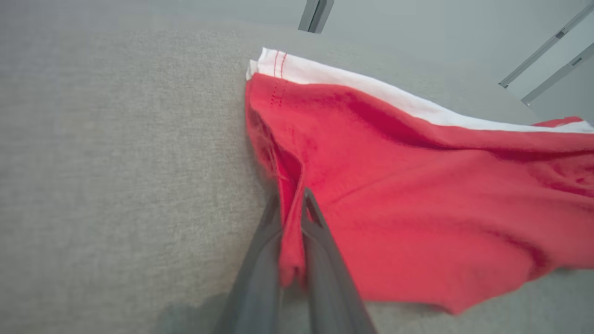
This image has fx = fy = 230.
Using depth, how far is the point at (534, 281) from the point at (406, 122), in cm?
It's about 14.3 cm.

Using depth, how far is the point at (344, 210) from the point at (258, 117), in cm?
It's about 7.1 cm.

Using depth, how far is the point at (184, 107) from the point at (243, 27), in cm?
It's about 13.6 cm.

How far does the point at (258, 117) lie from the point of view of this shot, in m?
Close to 0.131 m.

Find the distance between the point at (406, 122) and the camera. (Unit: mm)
The depth is 162 mm.

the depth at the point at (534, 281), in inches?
5.9 in or so.

